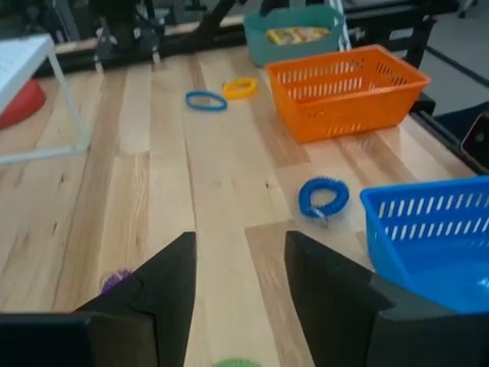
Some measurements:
Left or right: which way must the jaws travel to line up with the blue basket at (452, 228)?
A: right
B: left
Answer: A
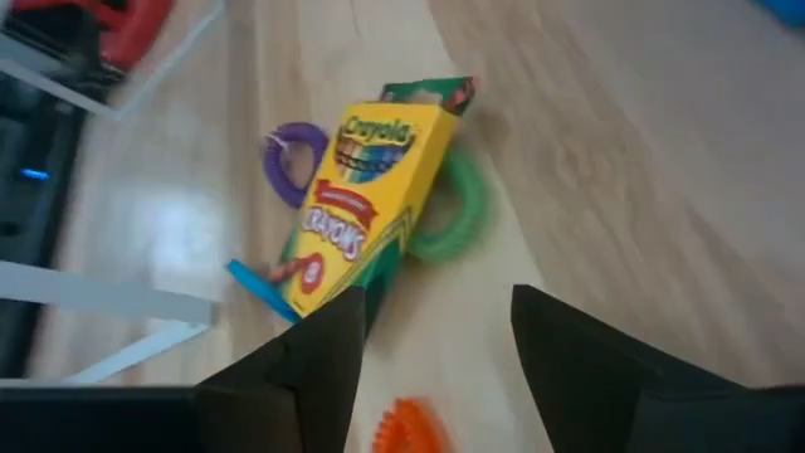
Left or right: which way must the jaws travel to line up with the yellow-green crayon box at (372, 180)?
A: left
B: right
Answer: A
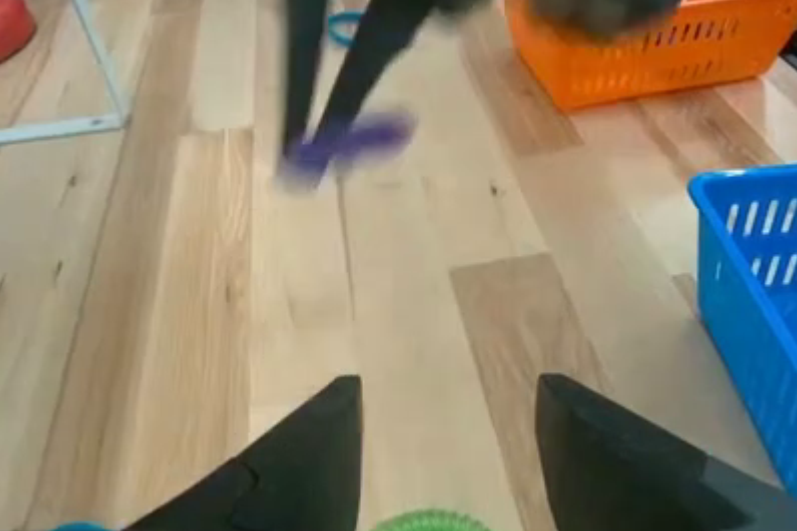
Left or right: which way must the jaws travel to line up with the white stand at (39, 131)?
A: right
B: left
Answer: B
